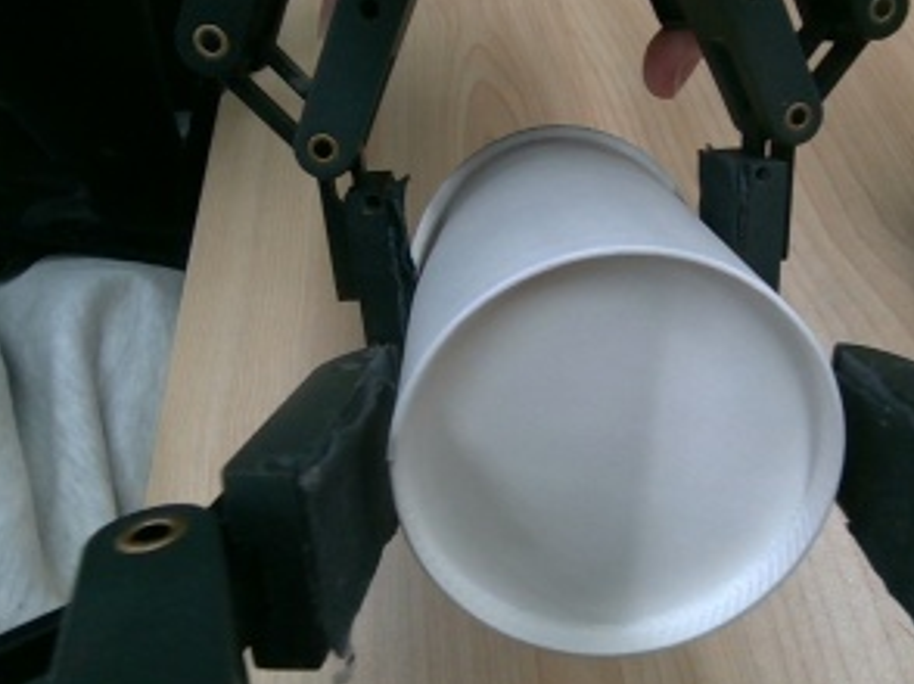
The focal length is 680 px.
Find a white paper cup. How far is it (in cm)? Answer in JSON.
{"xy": [617, 433], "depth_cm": 7.9}
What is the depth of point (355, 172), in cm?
12.3
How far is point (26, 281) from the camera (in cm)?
26.9
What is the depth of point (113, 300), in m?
0.270
